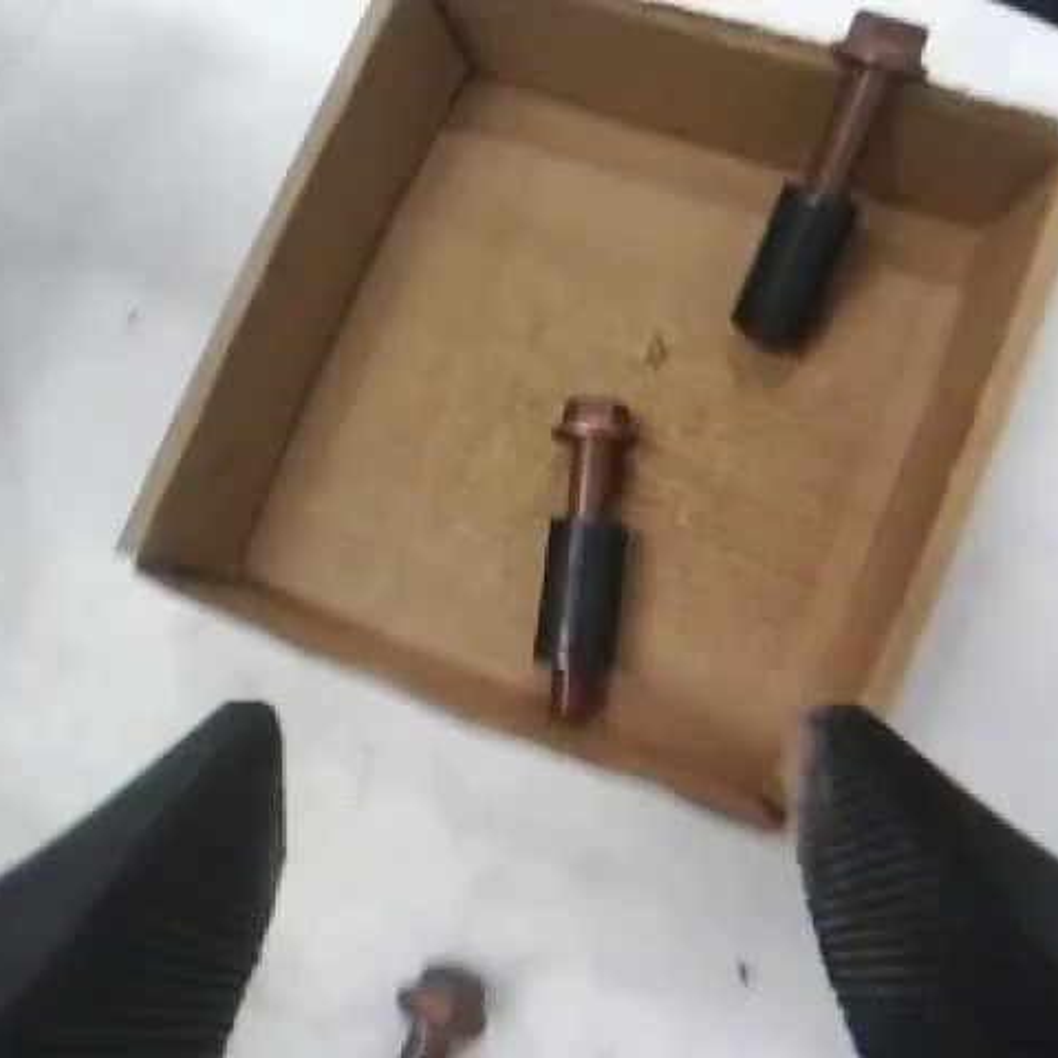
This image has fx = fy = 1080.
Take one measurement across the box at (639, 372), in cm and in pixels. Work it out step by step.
Physical size ~ 15.7 cm
Edge pixels: (265, 228), (968, 499)
Size in pixels = sqrt((968 - 265)**2 + (499 - 228)**2) = 753 px
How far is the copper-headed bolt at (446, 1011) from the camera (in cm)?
23.2
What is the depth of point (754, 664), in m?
0.25
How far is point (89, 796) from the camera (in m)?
0.26
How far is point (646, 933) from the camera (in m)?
0.24
